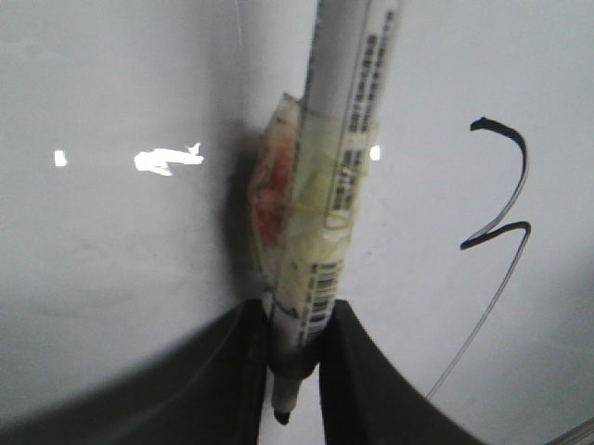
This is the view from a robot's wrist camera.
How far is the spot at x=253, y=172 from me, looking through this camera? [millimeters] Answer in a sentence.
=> The camera is 102 mm from the spot at x=253, y=172.
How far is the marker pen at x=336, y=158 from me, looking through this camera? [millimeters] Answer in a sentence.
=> The camera is 80 mm from the marker pen at x=336, y=158.
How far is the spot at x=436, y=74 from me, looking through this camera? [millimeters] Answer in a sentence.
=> The camera is 135 mm from the spot at x=436, y=74.
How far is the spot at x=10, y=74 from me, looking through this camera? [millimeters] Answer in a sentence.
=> The camera is 85 mm from the spot at x=10, y=74.
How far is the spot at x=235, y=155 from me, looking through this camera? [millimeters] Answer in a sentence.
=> The camera is 110 mm from the spot at x=235, y=155.
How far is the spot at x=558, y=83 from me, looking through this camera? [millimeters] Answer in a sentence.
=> The camera is 164 mm from the spot at x=558, y=83.
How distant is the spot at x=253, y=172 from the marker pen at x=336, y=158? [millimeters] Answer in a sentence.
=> They're about 28 mm apart.
